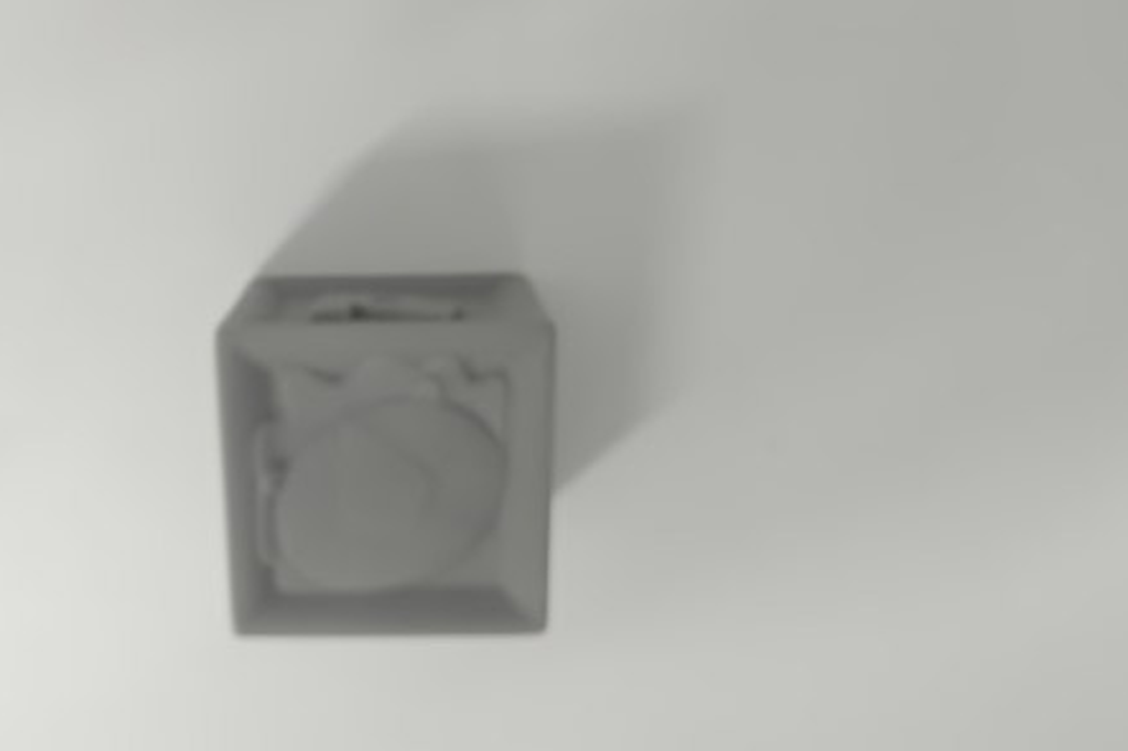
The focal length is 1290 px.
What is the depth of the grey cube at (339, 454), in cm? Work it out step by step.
Physical size ≈ 5.3 cm
Edge pixels: (225, 454), (551, 454)
Size in pixels = 551 - 225 = 326 px
Depth = focal length × physical size / size in pixels = 1290 × 5.3 / 326 = 21.0 cm
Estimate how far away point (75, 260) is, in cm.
25.4
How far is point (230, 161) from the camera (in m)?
0.248
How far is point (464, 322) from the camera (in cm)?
21.5
